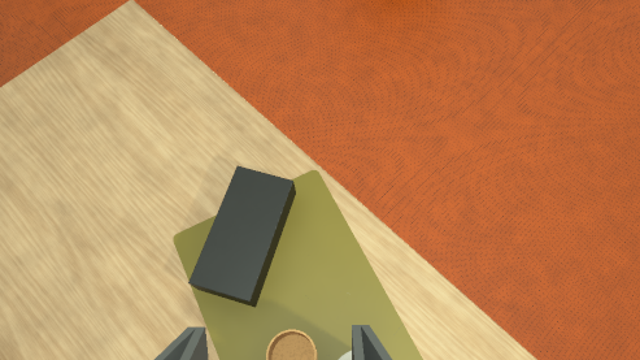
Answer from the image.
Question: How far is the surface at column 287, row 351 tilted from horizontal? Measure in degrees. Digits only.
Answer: 0

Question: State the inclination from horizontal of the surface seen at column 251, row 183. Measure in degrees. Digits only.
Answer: 0

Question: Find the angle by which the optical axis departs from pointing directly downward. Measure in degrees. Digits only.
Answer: 24

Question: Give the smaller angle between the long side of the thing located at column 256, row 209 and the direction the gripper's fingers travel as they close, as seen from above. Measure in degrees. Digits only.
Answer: 73

